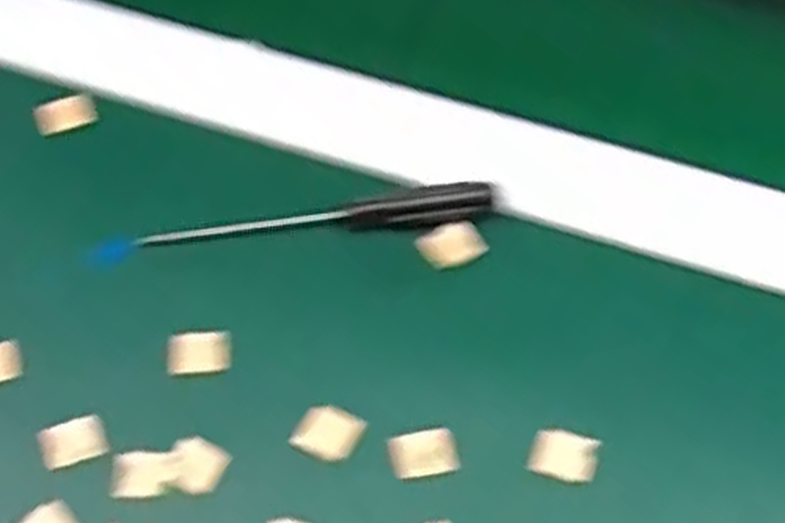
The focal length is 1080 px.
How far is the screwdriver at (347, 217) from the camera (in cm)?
40.3
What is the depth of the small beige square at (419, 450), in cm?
36.4
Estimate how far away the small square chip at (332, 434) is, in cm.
37.1
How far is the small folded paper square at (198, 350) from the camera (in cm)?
38.7
